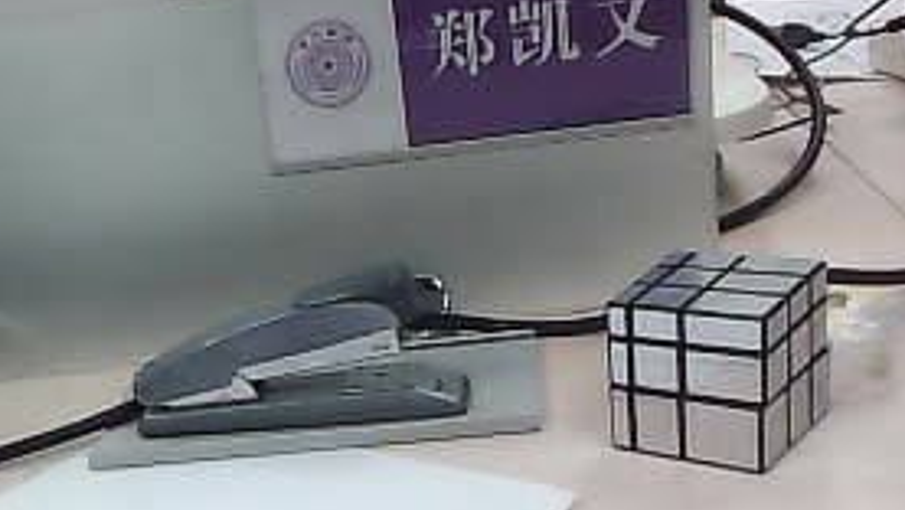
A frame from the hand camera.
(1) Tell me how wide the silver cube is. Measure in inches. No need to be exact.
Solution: Roughly 3 inches.
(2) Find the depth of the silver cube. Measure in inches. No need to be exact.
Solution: Roughly 20 inches.
